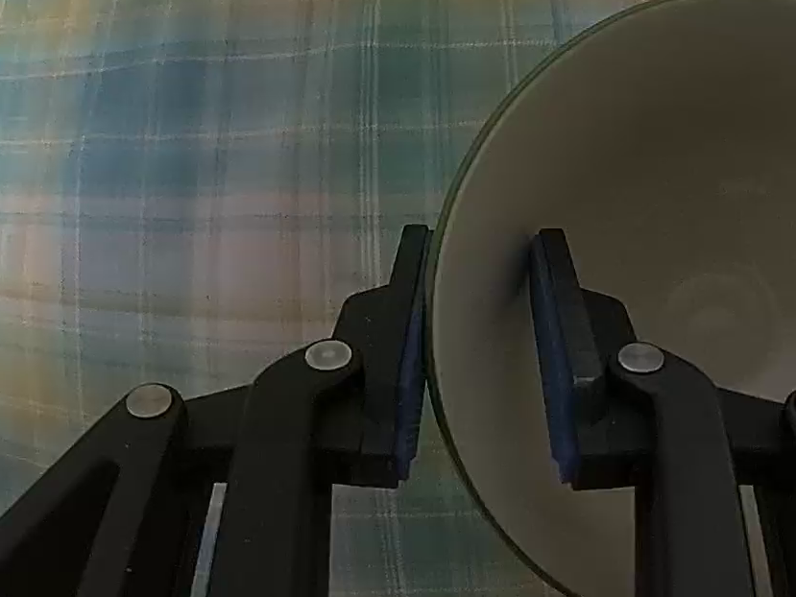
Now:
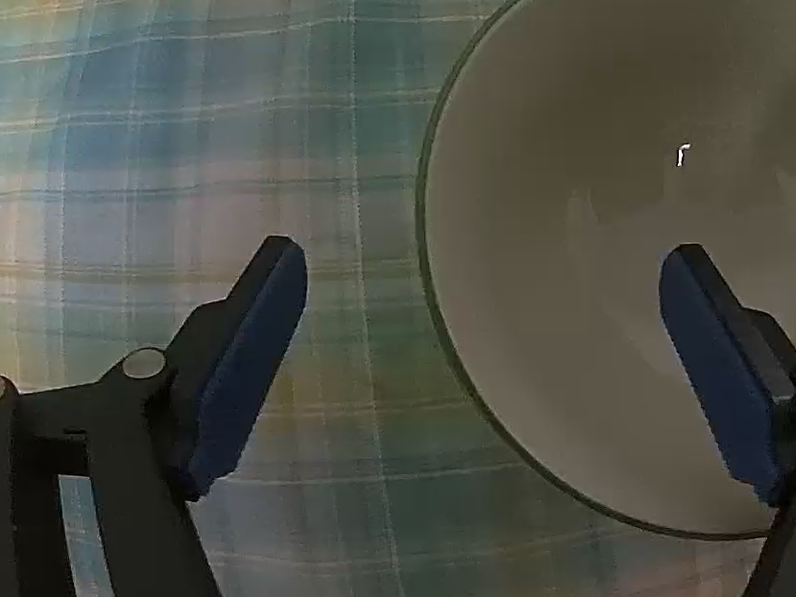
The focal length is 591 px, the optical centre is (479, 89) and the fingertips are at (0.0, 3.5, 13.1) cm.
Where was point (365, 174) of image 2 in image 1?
[386, 212]
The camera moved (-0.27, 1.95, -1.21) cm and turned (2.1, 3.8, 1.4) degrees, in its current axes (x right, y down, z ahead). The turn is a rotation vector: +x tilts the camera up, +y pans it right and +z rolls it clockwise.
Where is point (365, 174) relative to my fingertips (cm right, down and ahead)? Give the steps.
In image 1: (386, 212)
Lens distortion: small
With the camera's turn undone = (386, 212) rotated by (-2.1, -3.8, -1.4) degrees = (348, 239)
Parallax in y = 239 − 174 = 65 px
Pixels from centre = 239 − 89 = 150 px
Depth = (focal length × move down − pixels from centre × move ahead) ÷ parallax = (591 × 1.95 − 150 × (-1.21)) ÷ 65 = (1152.45 − (-181.5)) ÷ 65 = 1333.95 ÷ 65 = 20.5 cm
Right of the camera = (x − centre x) × depth ÷ focal length = (365 − 479) × 20.5 ÷ 591 = -4.0 cm
Down from the camera = (y − centre y) × depth ÷ focal length = (174 − 89) × 20.5 ÷ 591 = 2.9 cm
Offset = (right, down, depth) − fingertips = (-4.0, 2.9, 20.5) − (0.0, 3.5, 13.1) = (-4.0, -0.6, 7.4) cm
Between the fingers? no
